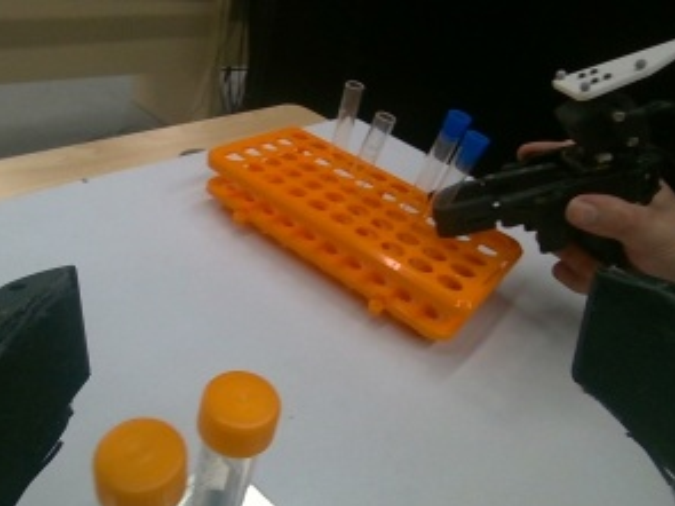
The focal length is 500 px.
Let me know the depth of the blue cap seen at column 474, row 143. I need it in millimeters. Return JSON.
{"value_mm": 334}
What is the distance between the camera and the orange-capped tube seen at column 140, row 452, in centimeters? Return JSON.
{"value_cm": 11.2}
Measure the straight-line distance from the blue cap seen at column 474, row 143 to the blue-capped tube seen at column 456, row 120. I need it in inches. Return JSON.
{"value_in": 0.9}
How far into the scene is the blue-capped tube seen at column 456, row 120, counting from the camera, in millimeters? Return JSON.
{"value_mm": 345}
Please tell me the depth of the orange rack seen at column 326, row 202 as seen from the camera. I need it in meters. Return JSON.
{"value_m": 0.384}
